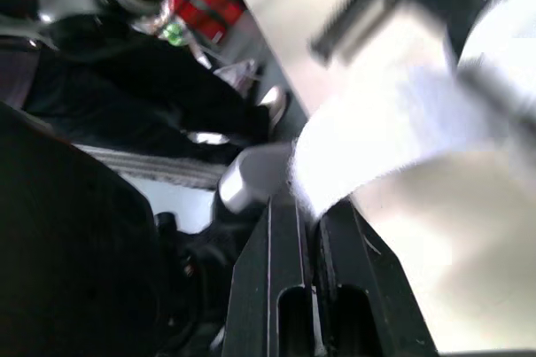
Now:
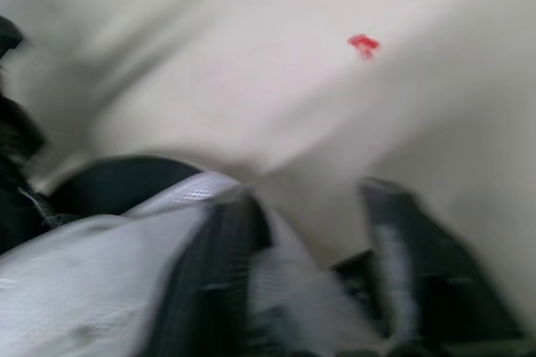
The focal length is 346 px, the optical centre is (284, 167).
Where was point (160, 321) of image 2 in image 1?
on the gripper
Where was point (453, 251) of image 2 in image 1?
on the gripper
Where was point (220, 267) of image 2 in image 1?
on the gripper
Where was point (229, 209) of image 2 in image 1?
on the gripper
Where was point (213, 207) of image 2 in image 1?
on the gripper
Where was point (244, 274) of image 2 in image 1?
on the gripper
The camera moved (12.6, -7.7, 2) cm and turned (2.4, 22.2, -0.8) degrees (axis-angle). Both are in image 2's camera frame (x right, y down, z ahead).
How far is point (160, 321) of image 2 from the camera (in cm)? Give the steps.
Match in image 1: it moves with the camera, so can't triangulate
Depth by eye ≈ 6.2 cm
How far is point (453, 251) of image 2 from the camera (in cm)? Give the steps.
Match in image 1: it moves with the camera, so can't triangulate
Depth by eye ≈ 7.1 cm
